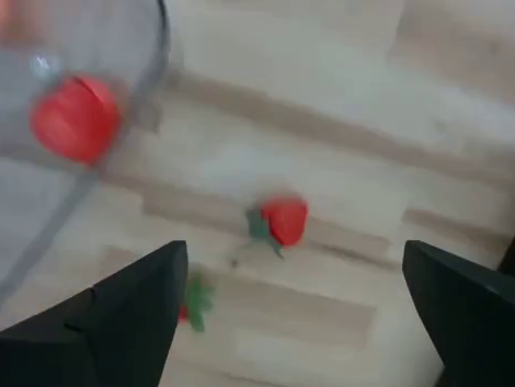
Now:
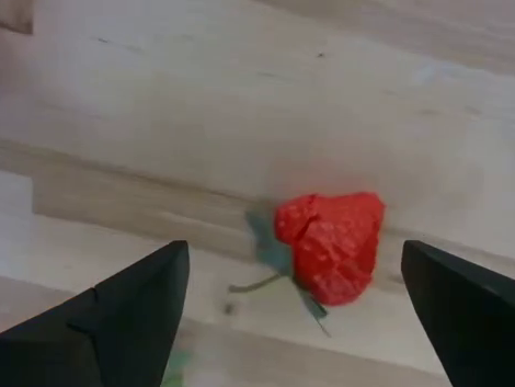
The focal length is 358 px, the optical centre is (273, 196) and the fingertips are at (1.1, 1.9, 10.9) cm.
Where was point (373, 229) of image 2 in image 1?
[302, 219]
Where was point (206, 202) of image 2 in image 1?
[226, 205]
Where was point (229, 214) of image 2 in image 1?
[236, 212]
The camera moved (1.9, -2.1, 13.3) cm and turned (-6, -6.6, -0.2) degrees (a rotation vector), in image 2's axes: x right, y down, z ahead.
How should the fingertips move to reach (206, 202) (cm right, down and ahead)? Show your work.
Same point in image 1: (226, 205)
Lens distortion: small
Corrected for the turn = (226, 205) rotated by (6, 6.6, 0.2) degrees = (268, 167)
Parallax in x = 268 − 206 = 62 px
Pixels from centre = 268 − 273 = -5 px
Depth = (focal length × move right − pixels from centre × move ahead) ÷ parallax = (358 × 1.9 − (-5) × 13.3) ÷ 62 = (680.2 − (-66.5)) ÷ 62 = 746.7 ÷ 62 = 12.0 cm
Right of the camera = (x − centre x) × depth ÷ focal length = (206 − 273) × 12.0 ÷ 358 = -2.2 cm
Down from the camera = (y − centre y) × depth ÷ focal length = (202 − 196) × 12.0 ÷ 358 = 0.2 cm
Offset = (right, down, depth) − fingertips = (-2.2, 0.2, 12.0) − (1.1, 1.9, 10.9) = (-3.3, -1.7, 1.1) cm
Would the fingertips close on that exact spot? no
